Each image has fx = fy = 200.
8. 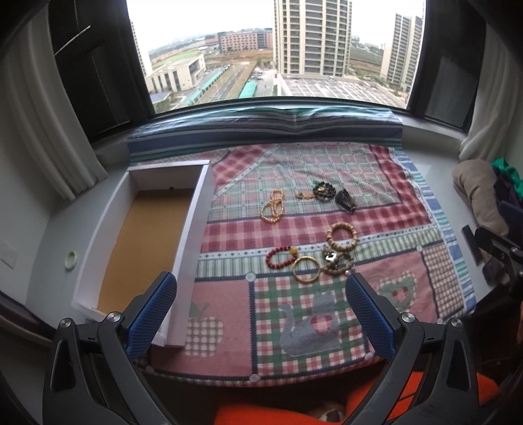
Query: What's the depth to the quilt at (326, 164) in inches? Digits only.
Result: 25.8
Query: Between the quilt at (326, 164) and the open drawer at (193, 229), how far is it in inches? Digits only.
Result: 19.2
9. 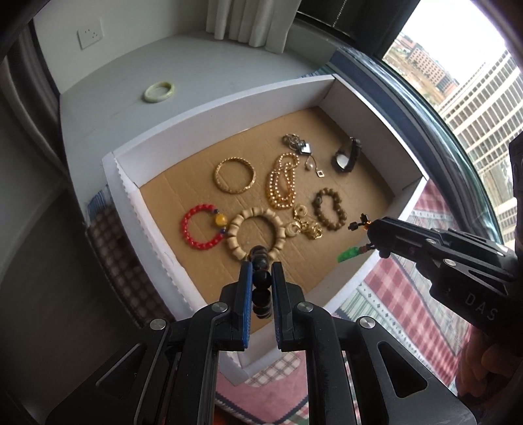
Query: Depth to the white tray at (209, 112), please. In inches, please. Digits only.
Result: 9.8
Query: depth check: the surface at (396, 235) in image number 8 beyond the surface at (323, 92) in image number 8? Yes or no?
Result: No.
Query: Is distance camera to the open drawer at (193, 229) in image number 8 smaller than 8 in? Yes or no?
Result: No.
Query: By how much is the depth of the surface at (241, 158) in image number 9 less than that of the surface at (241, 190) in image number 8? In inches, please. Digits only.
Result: 10.8
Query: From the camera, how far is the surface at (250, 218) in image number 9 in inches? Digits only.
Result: 12.0
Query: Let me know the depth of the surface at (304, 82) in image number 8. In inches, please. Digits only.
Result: 27.8
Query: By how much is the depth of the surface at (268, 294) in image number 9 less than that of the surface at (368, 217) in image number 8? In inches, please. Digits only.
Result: 16.1
